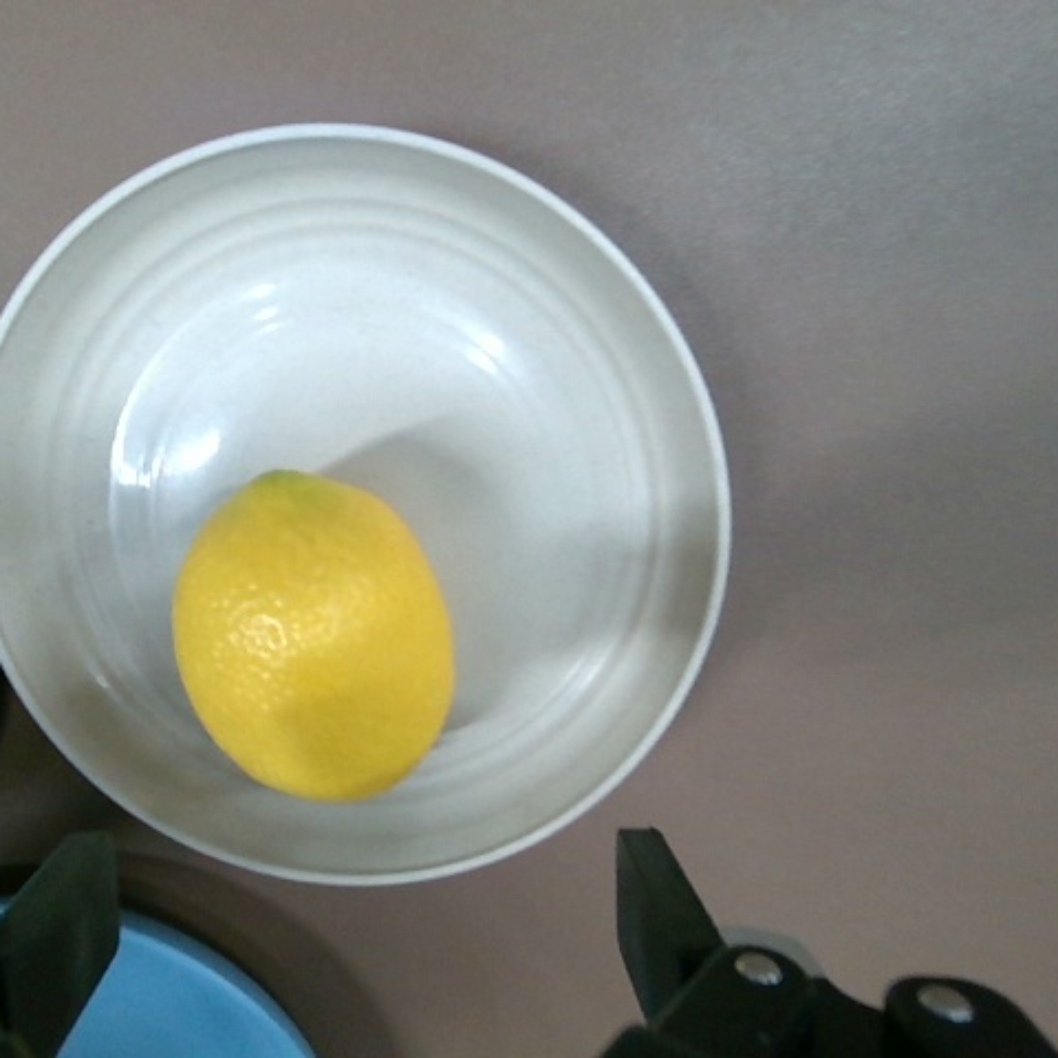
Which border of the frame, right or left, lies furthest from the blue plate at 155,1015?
right
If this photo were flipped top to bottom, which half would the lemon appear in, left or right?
left
